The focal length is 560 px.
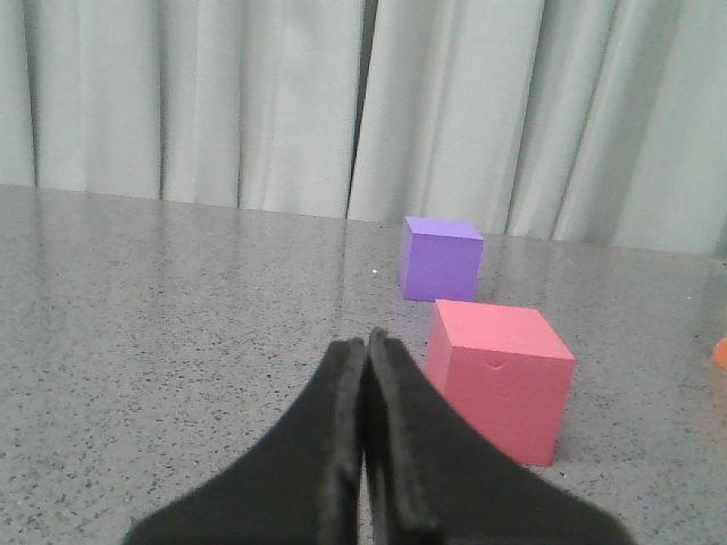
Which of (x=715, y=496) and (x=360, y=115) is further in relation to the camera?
(x=360, y=115)

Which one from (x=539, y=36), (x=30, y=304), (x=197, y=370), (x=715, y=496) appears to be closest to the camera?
(x=715, y=496)

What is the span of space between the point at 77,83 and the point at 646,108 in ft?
2.325

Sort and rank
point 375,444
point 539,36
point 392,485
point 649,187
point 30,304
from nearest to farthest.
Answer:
point 392,485 < point 375,444 < point 30,304 < point 539,36 < point 649,187

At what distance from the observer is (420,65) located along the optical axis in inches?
27.11

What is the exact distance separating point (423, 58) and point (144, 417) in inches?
21.48

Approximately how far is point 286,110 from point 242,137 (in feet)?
0.222

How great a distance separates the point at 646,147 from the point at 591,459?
0.556m

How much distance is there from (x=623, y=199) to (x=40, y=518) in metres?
0.729

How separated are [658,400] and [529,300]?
6.45 inches

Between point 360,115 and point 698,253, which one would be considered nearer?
point 360,115

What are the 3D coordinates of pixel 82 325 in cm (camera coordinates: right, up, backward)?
(-18.6, -5.1, -37.0)

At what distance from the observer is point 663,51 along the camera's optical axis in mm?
696

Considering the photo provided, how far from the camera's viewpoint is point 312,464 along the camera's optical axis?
7.0 cm

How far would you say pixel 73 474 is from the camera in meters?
0.240

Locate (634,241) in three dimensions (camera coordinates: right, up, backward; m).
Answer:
(0.367, 0.008, -0.762)

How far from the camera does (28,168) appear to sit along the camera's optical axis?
70.4 cm

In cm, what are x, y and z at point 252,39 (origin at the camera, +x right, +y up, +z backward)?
(-13.6, 25.3, -68.0)

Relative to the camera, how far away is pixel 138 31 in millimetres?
660

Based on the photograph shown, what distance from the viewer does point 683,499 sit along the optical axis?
0.875ft

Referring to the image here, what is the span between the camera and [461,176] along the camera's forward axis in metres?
0.718

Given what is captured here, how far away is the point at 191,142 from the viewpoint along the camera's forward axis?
0.711 m

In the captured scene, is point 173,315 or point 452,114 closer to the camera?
point 173,315
